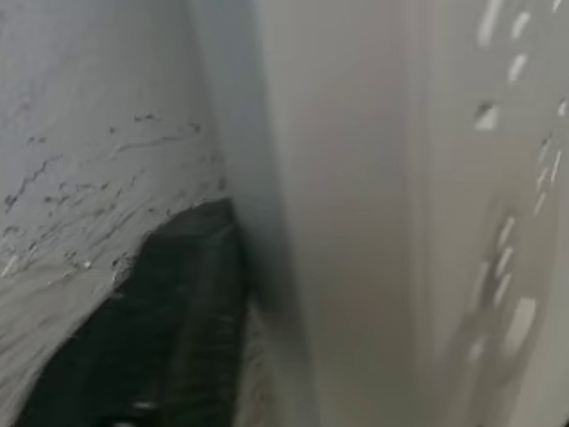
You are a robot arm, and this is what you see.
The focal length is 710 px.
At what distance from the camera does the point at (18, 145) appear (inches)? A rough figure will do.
~4 in
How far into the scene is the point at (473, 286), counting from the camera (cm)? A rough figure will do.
~10 cm
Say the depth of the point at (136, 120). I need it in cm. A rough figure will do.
~10 cm
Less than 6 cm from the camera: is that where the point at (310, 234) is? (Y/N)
N
